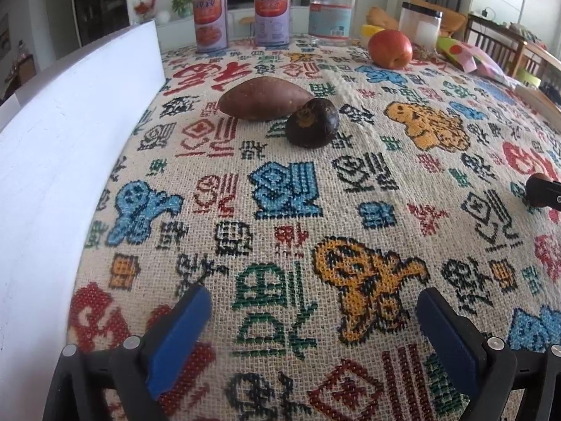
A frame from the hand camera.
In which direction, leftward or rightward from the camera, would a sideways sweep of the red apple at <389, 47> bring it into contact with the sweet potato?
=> leftward
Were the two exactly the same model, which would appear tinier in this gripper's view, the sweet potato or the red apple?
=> the red apple
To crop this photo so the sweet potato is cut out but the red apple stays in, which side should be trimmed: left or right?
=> left
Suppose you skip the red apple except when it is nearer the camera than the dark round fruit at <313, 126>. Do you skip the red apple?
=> yes
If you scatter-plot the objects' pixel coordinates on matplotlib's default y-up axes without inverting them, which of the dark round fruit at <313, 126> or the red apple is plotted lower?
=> the red apple
